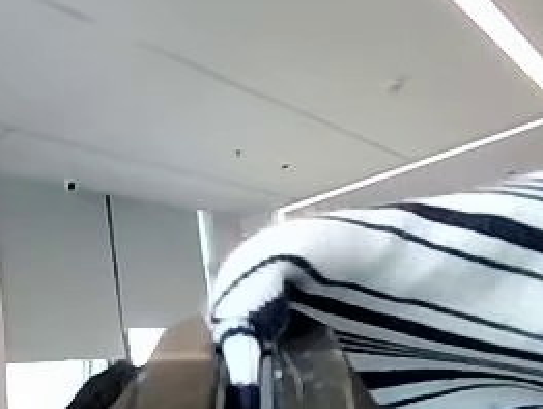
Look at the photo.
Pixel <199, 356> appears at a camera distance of 7.6 cm.
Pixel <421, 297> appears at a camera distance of 9.9 cm.
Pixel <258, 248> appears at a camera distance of 8.7 cm.
